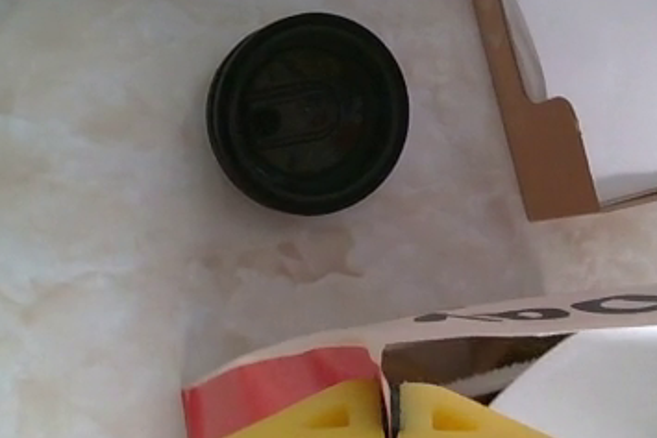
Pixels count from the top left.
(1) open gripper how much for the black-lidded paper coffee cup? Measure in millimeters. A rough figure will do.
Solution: 94 millimeters
